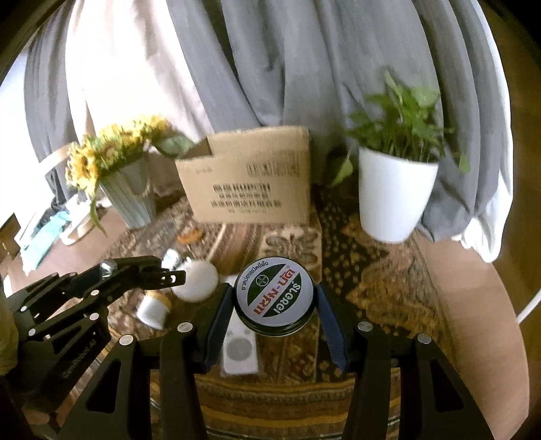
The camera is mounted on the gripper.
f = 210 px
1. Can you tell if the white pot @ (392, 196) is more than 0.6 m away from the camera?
no
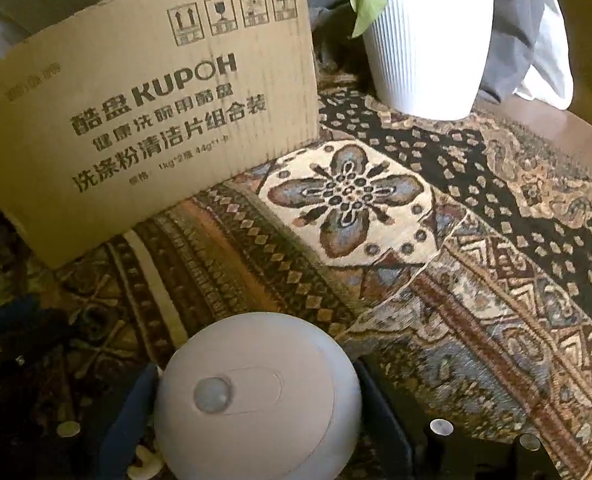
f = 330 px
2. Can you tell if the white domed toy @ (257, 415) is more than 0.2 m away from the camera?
no
